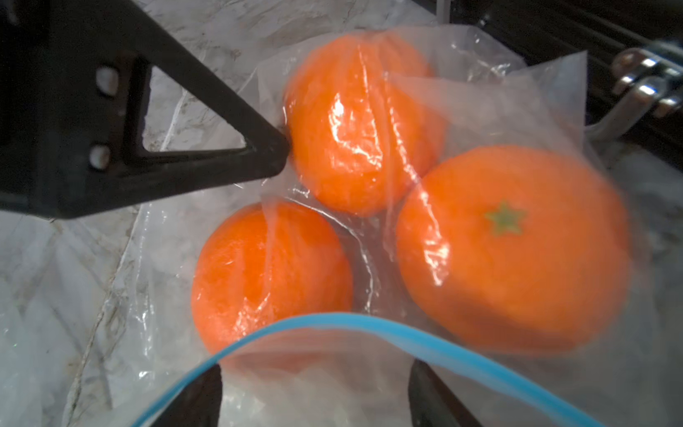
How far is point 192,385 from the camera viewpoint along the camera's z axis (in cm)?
7.6

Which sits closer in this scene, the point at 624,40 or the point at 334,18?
the point at 624,40

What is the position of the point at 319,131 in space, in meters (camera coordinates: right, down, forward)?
(-0.010, -0.032, 0.117)

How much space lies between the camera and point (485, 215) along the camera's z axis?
99 mm

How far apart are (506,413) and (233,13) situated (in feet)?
1.139

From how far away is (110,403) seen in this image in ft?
0.510

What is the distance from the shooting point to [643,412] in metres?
0.114

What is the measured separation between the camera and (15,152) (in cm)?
6.6

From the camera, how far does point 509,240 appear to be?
0.096 metres

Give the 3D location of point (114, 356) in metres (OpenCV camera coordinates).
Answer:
(-0.147, 0.087, 0.166)

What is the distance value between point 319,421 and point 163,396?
93 millimetres

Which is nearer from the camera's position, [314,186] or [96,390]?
[314,186]

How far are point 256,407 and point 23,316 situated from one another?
8.46 inches

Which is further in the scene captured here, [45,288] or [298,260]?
[45,288]

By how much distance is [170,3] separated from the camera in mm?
311

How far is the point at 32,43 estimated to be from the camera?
61mm

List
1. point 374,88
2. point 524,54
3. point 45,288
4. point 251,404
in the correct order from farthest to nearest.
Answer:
1. point 45,288
2. point 524,54
3. point 251,404
4. point 374,88

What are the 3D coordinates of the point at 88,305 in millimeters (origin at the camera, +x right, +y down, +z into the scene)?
(-185, 62, 185)

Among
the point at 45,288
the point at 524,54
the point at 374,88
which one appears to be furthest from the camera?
the point at 45,288

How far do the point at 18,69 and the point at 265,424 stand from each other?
155 millimetres

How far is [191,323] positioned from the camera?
16.3cm

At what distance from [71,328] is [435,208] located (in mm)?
253

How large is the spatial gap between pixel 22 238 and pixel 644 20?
1.404ft
